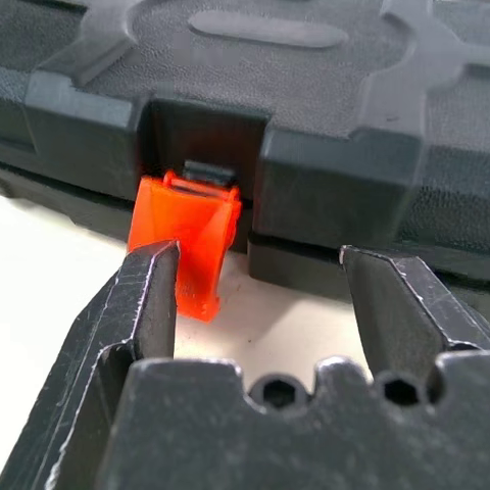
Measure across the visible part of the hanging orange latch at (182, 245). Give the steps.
Physical size ≈ 3.0 cm
Endpoints: (128, 233), (225, 255)
Apparent size = √((225 - 128)² + (255 - 233)²) = 99 px
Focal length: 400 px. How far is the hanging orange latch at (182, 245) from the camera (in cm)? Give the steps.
Distance from the camera = focal length × physical size / apparent size = 400 × 3.0 / 99 = 12.1 cm
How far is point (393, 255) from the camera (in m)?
0.09
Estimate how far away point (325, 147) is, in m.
0.09
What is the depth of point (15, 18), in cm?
13.9
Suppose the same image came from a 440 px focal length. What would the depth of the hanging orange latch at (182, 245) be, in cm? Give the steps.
Distance from the camera = focal length × physical size / apparent size = 440 × 3.0 / 99 = 13.3 cm
